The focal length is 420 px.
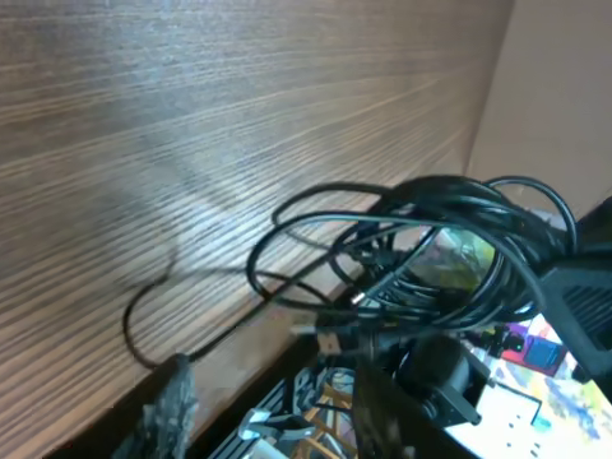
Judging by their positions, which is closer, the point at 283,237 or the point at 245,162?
the point at 245,162

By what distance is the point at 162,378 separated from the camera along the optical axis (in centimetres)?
7.6

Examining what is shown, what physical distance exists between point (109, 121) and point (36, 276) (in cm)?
7.5

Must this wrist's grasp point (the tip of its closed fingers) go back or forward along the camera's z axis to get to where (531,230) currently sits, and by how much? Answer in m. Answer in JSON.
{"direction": "forward", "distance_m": 0.078}

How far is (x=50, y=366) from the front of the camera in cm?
19.3

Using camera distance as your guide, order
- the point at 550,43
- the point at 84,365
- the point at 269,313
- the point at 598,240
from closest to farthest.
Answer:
the point at 598,240 → the point at 84,365 → the point at 269,313 → the point at 550,43

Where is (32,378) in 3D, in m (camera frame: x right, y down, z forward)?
(-0.131, 0.071, 0.188)

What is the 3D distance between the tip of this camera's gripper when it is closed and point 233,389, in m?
0.290

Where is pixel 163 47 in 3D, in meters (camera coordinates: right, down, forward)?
(-0.066, -0.084, 0.187)

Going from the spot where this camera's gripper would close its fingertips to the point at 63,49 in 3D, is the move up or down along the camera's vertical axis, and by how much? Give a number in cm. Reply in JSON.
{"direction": "up", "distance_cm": 10.3}

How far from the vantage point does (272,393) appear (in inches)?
15.15

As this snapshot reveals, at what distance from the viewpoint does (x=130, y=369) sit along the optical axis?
0.242 m

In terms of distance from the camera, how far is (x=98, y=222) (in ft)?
0.622

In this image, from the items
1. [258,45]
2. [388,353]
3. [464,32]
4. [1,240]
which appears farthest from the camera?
[464,32]

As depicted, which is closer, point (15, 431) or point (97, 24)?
point (97, 24)

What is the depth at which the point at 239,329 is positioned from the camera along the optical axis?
33.0 centimetres

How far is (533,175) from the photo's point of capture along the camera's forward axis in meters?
0.807

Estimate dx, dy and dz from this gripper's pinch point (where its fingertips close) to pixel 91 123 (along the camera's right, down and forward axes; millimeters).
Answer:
(-84, -79, 76)

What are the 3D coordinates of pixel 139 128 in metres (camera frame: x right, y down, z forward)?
(-0.079, -0.048, 0.191)

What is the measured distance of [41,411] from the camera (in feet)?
0.650

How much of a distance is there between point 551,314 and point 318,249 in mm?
234

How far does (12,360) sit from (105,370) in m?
0.056

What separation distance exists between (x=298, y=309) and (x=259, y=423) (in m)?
0.111

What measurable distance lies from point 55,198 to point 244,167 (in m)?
0.121

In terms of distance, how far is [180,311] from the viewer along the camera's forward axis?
26.3cm

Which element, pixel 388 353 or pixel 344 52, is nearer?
pixel 344 52

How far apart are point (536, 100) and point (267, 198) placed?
26.13 inches
